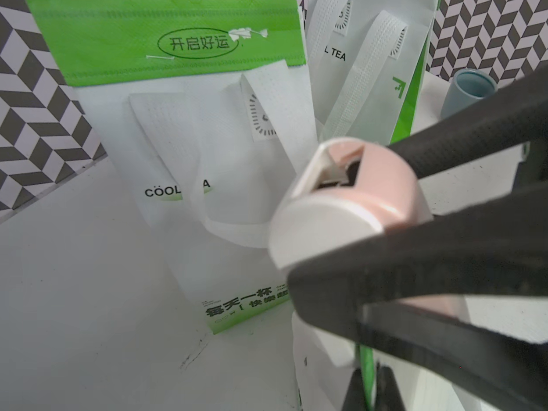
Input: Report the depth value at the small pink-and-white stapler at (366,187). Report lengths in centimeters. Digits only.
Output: 6.1
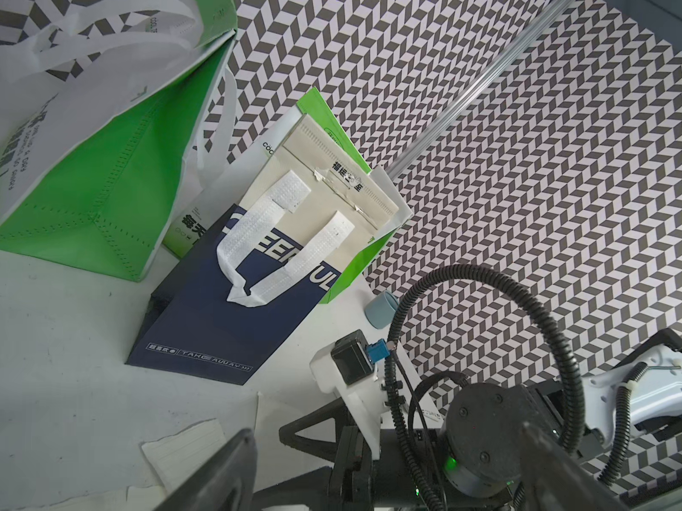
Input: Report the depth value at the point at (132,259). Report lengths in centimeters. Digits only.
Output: 33.4
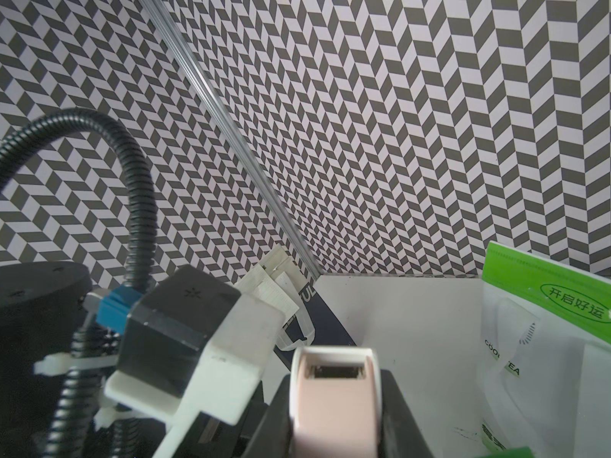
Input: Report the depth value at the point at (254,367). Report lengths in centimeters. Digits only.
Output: 8.1
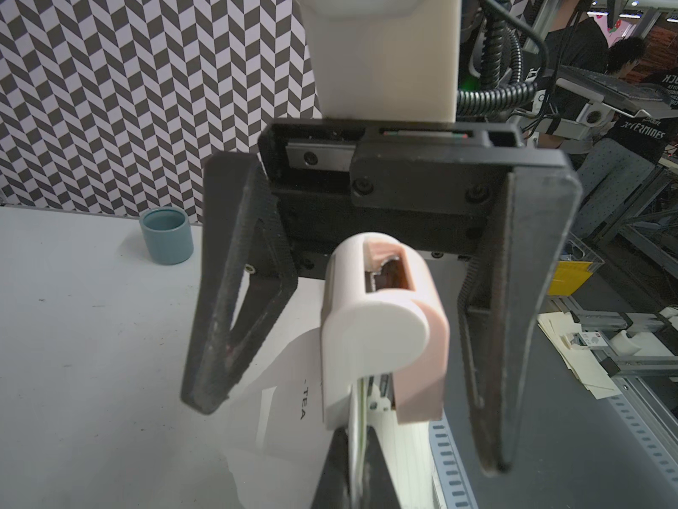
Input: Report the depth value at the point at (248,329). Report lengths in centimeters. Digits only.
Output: 10.9
